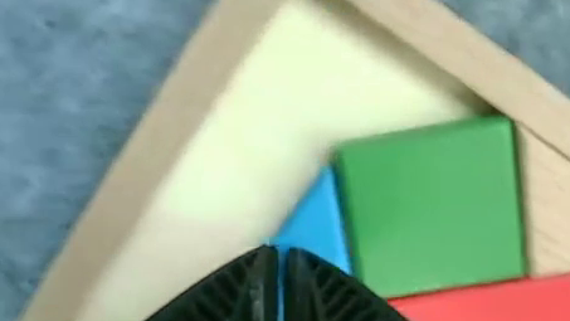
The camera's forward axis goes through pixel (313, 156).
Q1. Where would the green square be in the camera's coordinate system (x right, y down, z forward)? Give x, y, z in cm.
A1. (2.3, 0.7, 11.5)

